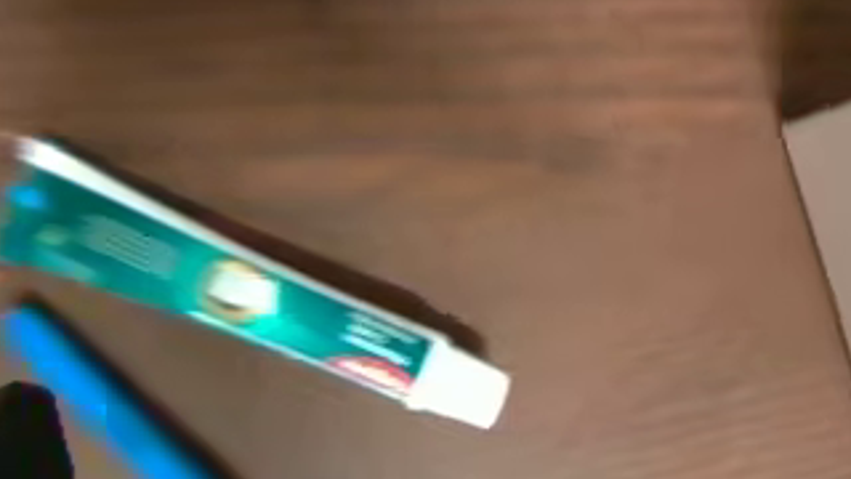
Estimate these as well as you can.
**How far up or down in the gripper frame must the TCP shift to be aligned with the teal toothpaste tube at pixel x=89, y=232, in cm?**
Down by 5.5 centimeters.

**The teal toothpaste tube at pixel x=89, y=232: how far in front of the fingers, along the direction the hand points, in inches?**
4.7 inches.

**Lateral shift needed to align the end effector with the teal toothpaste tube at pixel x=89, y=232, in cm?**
Left by 9.6 centimeters.

